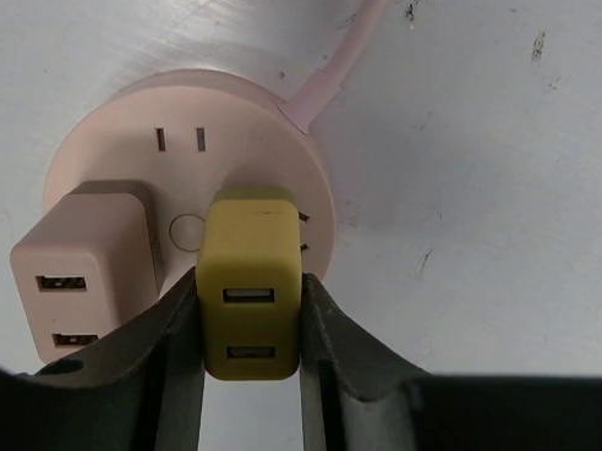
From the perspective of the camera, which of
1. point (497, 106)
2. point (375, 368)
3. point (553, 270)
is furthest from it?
point (553, 270)

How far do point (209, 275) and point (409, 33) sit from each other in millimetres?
106

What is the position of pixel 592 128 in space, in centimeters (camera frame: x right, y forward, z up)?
(10.6, 17.9, 3.5)

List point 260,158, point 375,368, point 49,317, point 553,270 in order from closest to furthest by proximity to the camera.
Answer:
1. point 375,368
2. point 49,317
3. point 260,158
4. point 553,270

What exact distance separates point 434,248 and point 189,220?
0.101 metres

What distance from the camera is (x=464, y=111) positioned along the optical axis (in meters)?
0.174

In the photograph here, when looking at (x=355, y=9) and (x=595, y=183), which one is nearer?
(x=355, y=9)

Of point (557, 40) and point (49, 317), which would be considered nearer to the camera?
point (49, 317)

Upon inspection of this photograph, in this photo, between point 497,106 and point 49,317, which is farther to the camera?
point 497,106

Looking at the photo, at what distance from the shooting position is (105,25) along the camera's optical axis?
6.13 inches

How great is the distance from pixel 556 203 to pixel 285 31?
123mm

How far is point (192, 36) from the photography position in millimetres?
158

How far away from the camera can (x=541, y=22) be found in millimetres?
162

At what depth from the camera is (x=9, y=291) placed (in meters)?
0.199

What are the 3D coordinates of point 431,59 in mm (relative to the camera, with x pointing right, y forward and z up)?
(44, 166, 57)

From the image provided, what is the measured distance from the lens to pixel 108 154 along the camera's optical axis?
148 mm

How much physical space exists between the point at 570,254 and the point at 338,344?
15.3 cm

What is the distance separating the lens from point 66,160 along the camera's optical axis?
0.491ft

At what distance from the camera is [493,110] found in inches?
6.86

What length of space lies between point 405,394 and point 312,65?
0.148m

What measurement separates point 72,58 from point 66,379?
157 millimetres

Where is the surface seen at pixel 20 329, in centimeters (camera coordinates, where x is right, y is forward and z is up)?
(-12.7, 20.8, -4.7)

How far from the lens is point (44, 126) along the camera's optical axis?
0.169 m
